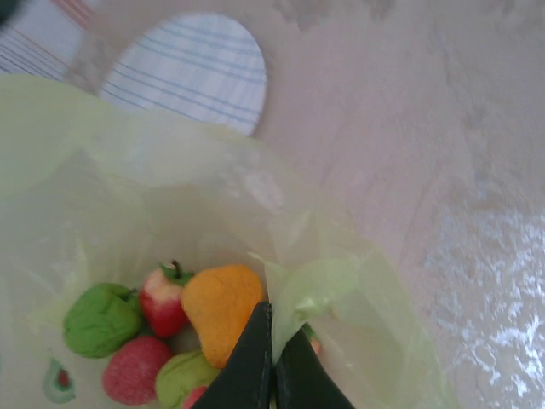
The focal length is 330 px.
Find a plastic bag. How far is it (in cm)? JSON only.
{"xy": [358, 290], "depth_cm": 29.3}
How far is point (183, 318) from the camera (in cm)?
31.3
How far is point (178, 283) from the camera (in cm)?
31.4
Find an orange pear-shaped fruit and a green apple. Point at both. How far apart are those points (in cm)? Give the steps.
Orange pear-shaped fruit: pixel (222, 311), depth ≈ 26.8 cm
Green apple: pixel (103, 319), depth ≈ 30.8 cm
Gap in the image plane ≈ 12.0 cm
Depth gap = 30.8 − 26.8 = 4.0 cm
Total distance = √(gap in the image plane² + depth gap²) = √(12.0² + 4.0²) = 12.6 cm
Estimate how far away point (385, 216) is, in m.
0.307
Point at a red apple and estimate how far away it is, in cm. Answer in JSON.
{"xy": [163, 300], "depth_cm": 30.7}
